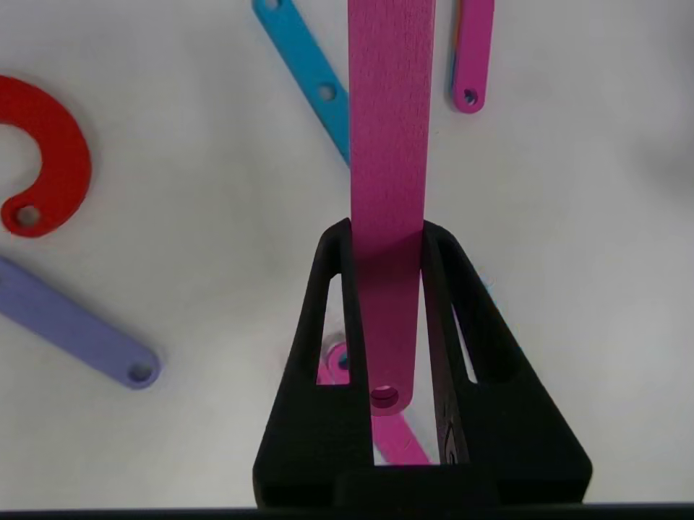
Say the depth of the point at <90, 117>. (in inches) 8.2in.
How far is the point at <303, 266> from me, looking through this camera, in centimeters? Maybe 24.1cm.
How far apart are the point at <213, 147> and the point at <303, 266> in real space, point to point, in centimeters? Just about 7.3cm.
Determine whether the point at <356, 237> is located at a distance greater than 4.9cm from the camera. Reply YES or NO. YES
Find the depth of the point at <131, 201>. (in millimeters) 214mm or so.
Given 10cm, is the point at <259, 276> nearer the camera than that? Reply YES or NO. NO
